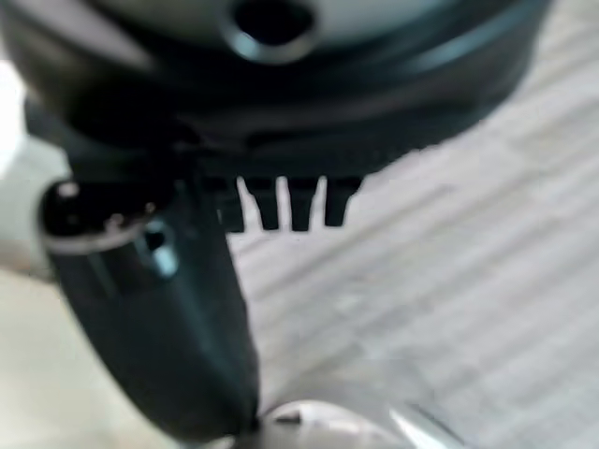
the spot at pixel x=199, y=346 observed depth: 88 mm.
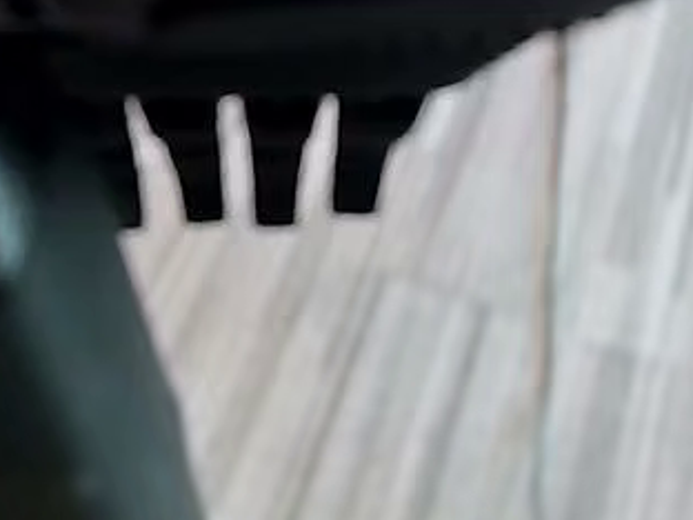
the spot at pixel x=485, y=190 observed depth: 749 mm.
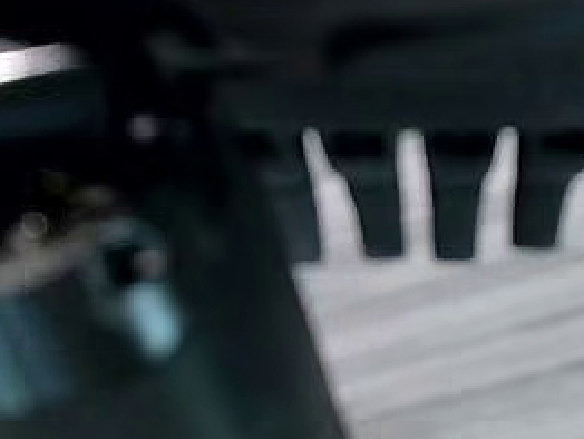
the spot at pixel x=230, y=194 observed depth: 78 mm.
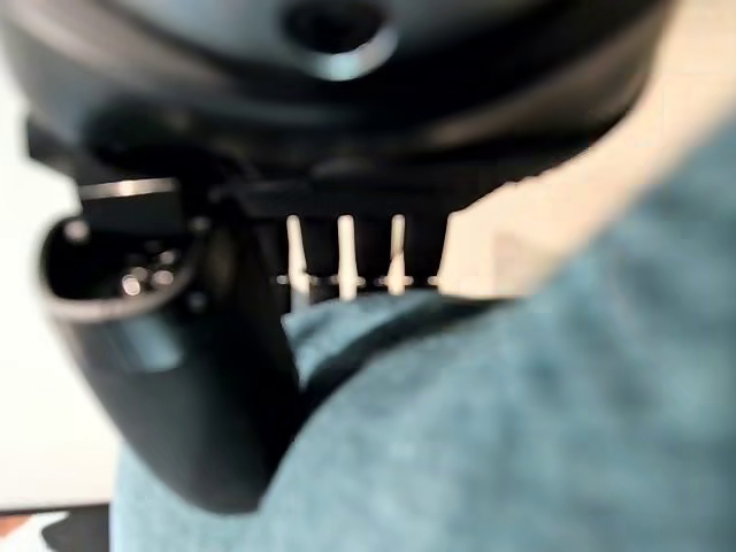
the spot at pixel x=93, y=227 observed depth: 73 mm.
